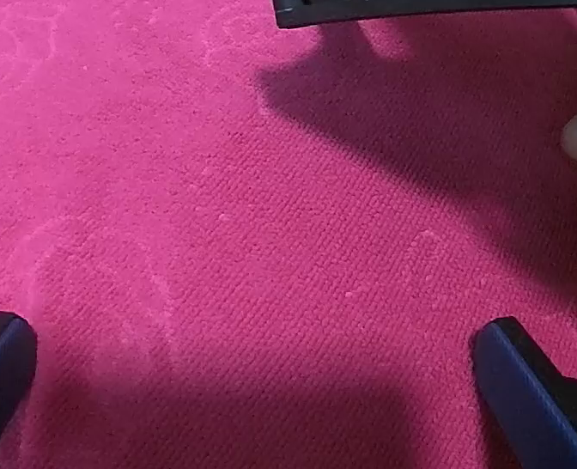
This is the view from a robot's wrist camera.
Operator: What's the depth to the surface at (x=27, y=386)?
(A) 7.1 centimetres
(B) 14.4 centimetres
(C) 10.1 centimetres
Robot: C
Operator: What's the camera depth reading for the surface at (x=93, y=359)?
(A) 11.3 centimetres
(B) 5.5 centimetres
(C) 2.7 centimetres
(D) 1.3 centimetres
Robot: A
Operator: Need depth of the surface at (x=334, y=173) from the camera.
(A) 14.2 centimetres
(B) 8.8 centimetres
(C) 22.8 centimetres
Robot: A
